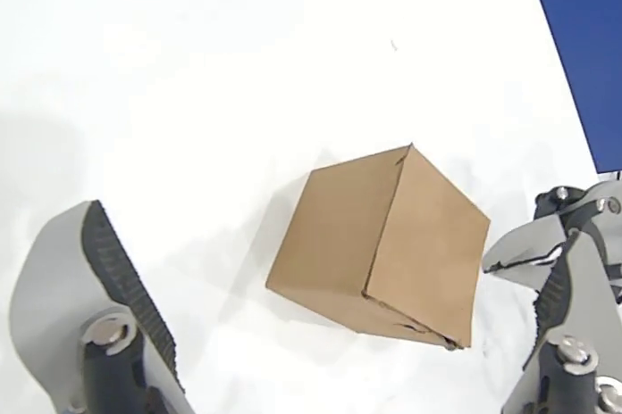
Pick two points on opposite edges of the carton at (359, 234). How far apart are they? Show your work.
True size ≈ 11.1 cm
Edges: (289, 222), (481, 256)
Apparent size = √((481 - 289)² + (256 - 222)²) = 195 px
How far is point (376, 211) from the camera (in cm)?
20.6
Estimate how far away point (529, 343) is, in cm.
44.0
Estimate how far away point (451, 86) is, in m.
0.376
